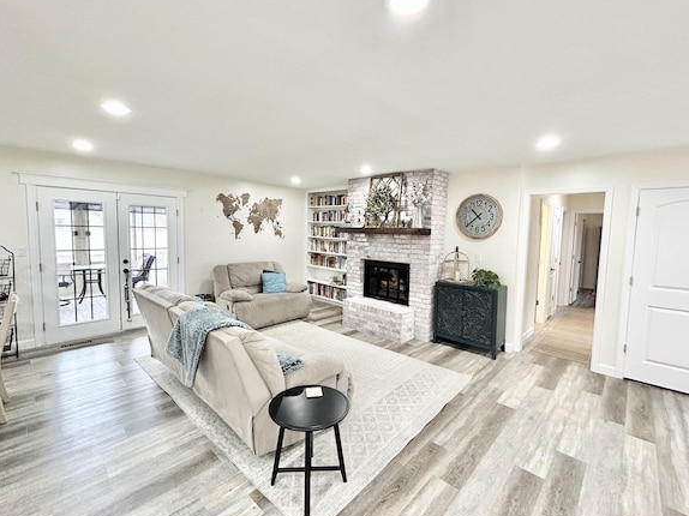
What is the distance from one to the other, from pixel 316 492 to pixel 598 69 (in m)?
2.81

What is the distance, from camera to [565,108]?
2.22 metres

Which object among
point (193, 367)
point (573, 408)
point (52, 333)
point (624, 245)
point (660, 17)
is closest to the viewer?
point (660, 17)

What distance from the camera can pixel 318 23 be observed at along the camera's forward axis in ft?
4.50

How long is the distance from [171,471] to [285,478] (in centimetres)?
74

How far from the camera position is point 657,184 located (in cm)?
325

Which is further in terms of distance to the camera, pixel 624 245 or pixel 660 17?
pixel 624 245

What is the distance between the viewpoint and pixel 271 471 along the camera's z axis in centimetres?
210

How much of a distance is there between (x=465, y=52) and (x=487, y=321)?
10.8ft

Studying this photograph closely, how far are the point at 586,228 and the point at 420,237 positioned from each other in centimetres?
657

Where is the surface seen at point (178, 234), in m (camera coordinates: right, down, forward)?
(-2.63, -0.37, 5.11)

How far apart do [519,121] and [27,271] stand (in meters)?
5.54

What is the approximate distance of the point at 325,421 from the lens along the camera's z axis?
1.76 m

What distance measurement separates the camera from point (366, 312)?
4933 mm

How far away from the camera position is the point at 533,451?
2.35 metres

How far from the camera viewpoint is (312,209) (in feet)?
22.6

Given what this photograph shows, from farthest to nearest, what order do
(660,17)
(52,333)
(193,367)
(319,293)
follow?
(319,293) > (52,333) > (193,367) > (660,17)

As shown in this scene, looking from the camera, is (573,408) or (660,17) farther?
(573,408)

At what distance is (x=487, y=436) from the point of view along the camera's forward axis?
252 cm

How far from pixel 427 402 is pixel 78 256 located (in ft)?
15.3

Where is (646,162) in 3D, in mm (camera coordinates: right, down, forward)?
(3097, -979, 3320)

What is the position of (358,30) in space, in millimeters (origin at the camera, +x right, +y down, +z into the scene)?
(61, -999, 1411)

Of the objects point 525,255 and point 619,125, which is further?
point 525,255
